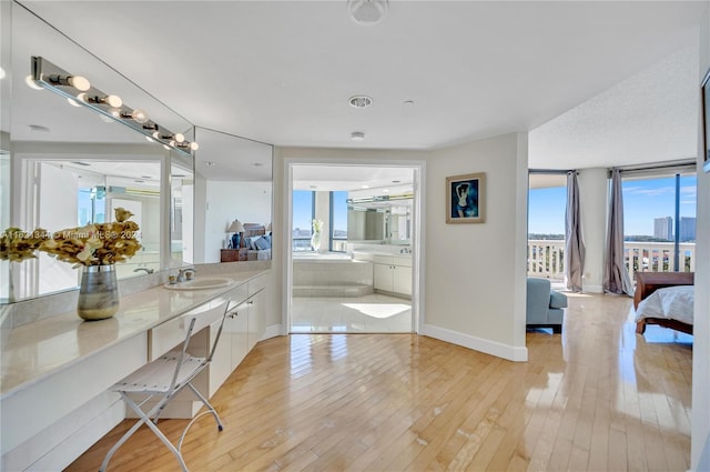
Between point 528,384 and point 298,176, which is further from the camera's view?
point 298,176

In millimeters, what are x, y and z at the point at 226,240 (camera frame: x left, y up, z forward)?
(1348, -47, 3043)

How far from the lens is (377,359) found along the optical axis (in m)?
2.84

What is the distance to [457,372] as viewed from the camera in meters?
2.59

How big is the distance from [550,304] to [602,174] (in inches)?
153

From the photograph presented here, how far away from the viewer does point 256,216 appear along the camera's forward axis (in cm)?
323

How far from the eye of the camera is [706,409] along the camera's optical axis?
1.29m

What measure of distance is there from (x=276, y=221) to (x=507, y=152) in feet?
8.46

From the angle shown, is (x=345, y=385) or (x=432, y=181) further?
(x=432, y=181)

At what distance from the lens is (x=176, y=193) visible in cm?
249

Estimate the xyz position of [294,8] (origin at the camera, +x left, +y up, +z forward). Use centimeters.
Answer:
(27, 101, 128)

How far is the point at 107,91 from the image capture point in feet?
5.84

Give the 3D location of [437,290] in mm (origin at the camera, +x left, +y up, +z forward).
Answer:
(-981, -645, 3436)

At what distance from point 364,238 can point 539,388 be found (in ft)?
15.5

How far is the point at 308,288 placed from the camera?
226 inches

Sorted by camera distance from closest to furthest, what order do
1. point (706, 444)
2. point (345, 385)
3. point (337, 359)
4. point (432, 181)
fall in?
point (706, 444)
point (345, 385)
point (337, 359)
point (432, 181)

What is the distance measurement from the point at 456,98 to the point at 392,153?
1.37 m

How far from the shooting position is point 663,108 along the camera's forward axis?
296 centimetres

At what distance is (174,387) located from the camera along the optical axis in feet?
4.78

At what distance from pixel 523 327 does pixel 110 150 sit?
3.69 meters

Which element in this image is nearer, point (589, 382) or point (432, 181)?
point (589, 382)

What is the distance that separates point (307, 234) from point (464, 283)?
4.68m

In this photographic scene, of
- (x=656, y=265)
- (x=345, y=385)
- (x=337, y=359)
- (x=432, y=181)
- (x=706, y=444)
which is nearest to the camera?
(x=706, y=444)
